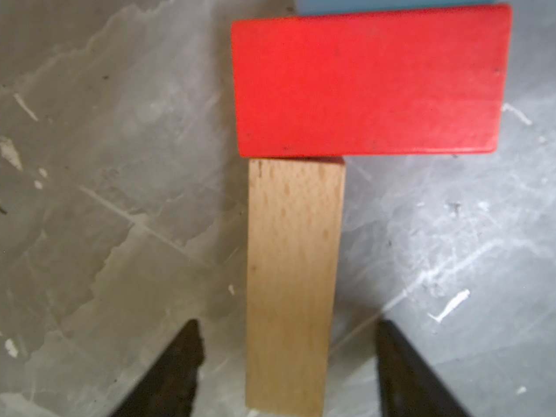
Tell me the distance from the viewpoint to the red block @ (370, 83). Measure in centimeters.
Approximately 6.6 cm
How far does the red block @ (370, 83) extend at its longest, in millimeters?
Approximately 59 mm
